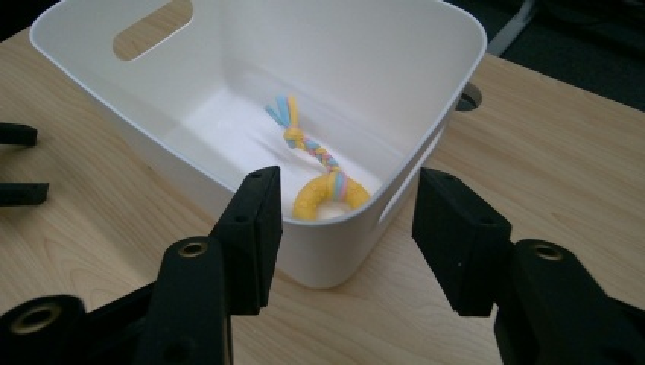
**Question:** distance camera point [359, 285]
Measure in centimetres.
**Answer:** 26.6 cm

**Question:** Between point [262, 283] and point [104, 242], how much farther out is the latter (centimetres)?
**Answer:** 21.6 cm

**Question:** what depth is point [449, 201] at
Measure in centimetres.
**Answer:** 8.2 cm

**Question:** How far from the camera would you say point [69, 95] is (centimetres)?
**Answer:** 39.5 cm

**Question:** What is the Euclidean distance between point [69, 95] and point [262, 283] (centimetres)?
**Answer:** 44.8 cm

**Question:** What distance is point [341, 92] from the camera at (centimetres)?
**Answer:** 33.0 cm

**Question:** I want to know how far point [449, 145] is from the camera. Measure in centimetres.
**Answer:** 33.5 cm

